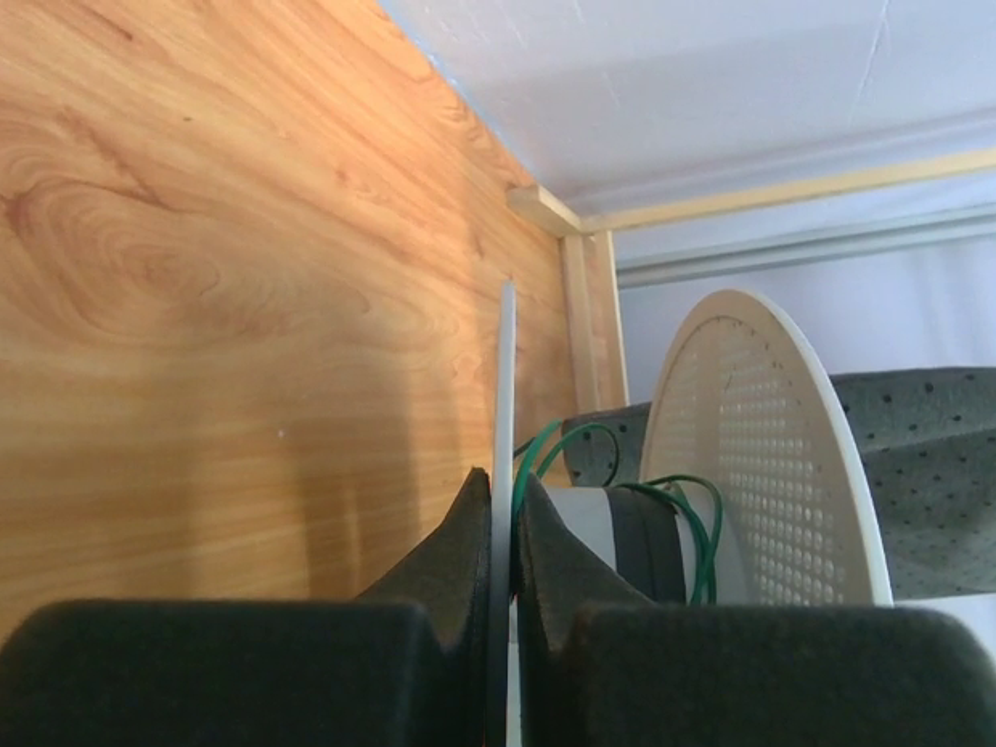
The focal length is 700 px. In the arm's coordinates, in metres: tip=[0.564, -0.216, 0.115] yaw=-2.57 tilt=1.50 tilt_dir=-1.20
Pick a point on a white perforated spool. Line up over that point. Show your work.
White perforated spool: pixel (751, 432)
Spot straight below the gripper: (167, 518)
Error right in the image ≈ 0.039 m
Error up in the image ≈ 0.020 m
Image right, in the arm's axes = (cos(yaw), sin(yaw)) = (cos(-2.57), sin(-2.57)) = (-0.841, -0.541)
Image up, in the arm's axes = (-sin(yaw), cos(yaw)) = (0.541, -0.841)
Move = error right * image right + error up * image up = 0.039 * (-0.841, -0.541) + 0.020 * (0.541, -0.841) = (-0.022, -0.038) m
New position = tip + move = (0.564, -0.216) + (-0.022, -0.038) = (0.542, -0.254) m
Distance to move = sqrt((-0.022)^2 + (-0.038)^2) = 0.044 m
Lined up already (within 0.02 m)? 0.044 >= 0.02, so no
